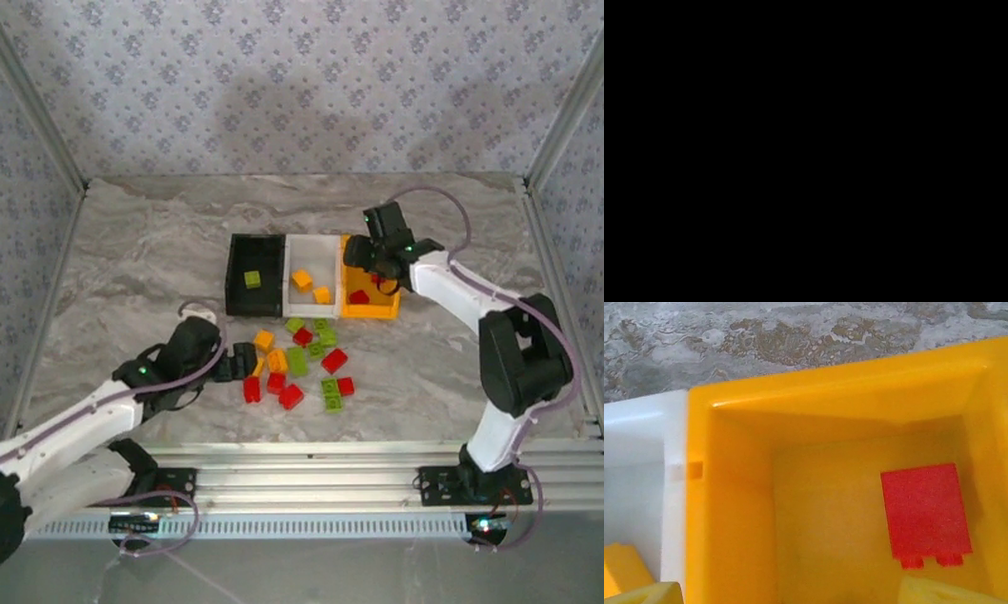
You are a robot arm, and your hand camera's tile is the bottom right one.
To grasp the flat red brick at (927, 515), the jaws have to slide right.
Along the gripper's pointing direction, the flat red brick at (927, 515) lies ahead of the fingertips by 2.4 inches.
